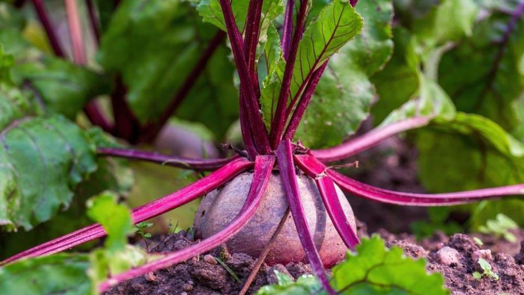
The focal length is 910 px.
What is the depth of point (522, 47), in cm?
70.5
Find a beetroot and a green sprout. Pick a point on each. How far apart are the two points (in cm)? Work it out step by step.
Beetroot: pixel (271, 219), depth ≈ 45.4 cm
Green sprout: pixel (500, 227), depth ≈ 59.5 cm
Gap in the image plane ≈ 15.2 cm
Depth gap = 59.5 − 45.4 = 14.1 cm
Straight-line distance = √(gap in the image plane² + depth gap²) = √(15.2² + 14.1²) = 20.7 cm
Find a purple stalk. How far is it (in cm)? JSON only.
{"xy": [216, 237], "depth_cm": 41.5}
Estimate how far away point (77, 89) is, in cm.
66.1
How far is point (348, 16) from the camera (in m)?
0.43
